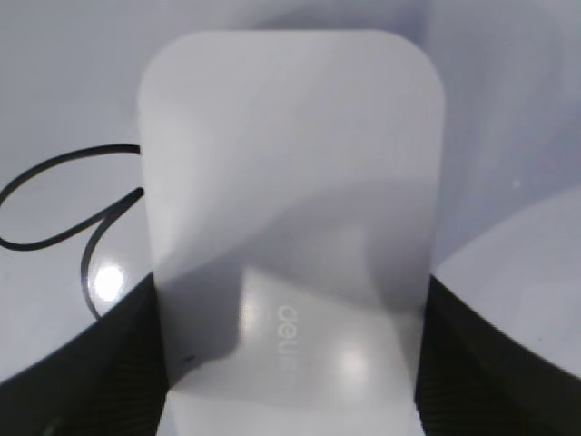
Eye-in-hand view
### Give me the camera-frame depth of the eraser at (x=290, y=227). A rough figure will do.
~9 centimeters

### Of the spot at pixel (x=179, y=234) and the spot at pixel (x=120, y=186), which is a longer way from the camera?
the spot at pixel (x=120, y=186)

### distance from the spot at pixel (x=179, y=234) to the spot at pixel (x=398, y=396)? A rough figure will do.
~6 centimeters

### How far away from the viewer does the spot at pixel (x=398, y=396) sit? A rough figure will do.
~11 centimeters

